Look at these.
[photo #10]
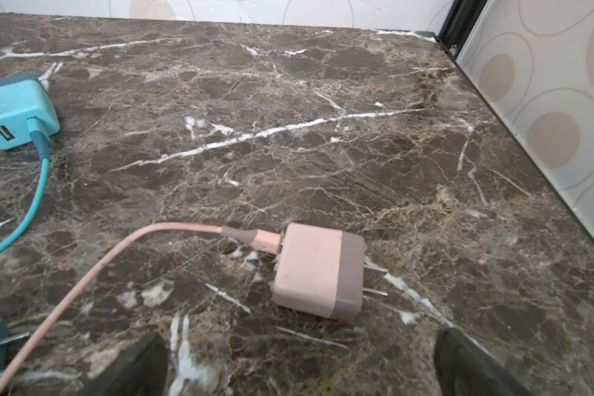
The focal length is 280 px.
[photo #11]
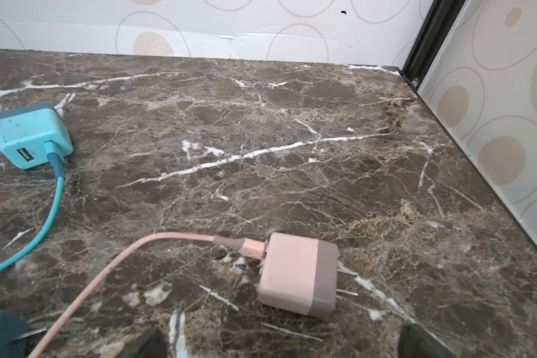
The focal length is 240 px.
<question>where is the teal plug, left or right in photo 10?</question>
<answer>left</answer>
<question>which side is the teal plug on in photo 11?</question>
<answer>left</answer>
